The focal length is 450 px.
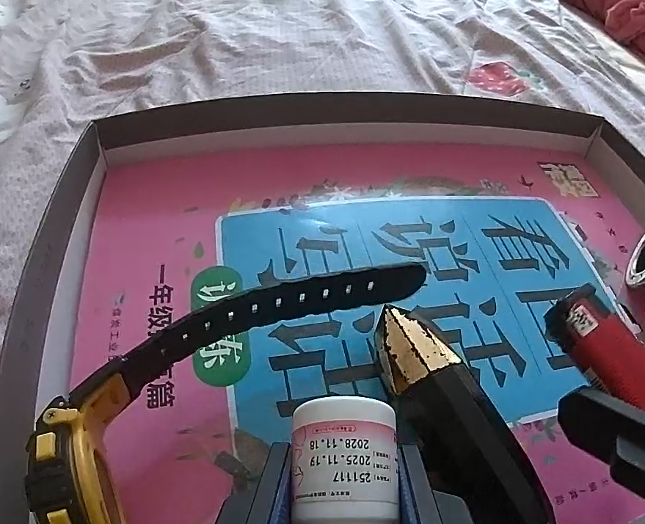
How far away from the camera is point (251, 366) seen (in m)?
0.145

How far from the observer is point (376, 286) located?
0.483 ft

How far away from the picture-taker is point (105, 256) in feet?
0.576

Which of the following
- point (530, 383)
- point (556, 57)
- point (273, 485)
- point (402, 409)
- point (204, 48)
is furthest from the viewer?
point (556, 57)

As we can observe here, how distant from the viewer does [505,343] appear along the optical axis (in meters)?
0.156

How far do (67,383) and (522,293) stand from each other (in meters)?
0.178

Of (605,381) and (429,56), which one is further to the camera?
(429,56)

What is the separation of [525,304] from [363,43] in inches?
10.26

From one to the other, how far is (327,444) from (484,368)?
75 millimetres

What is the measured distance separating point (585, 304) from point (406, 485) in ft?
0.234

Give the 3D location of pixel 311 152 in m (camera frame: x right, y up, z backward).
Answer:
(-0.006, 0.057, -0.229)

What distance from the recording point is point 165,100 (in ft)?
0.928

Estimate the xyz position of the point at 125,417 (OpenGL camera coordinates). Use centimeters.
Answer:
(-6.4, -4.7, -12.9)

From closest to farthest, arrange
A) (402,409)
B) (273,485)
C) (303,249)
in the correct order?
1. (273,485)
2. (402,409)
3. (303,249)

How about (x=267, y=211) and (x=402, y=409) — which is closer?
(x=402, y=409)

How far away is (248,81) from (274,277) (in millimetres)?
181

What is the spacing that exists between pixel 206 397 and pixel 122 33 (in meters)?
0.364

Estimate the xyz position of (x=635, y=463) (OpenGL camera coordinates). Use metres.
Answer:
(0.074, -0.044, -0.080)

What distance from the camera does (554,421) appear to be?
0.135 metres

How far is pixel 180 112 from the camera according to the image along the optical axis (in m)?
0.210

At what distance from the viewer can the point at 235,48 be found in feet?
1.063

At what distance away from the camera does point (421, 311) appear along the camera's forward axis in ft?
0.538

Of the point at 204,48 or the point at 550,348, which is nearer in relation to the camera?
the point at 550,348
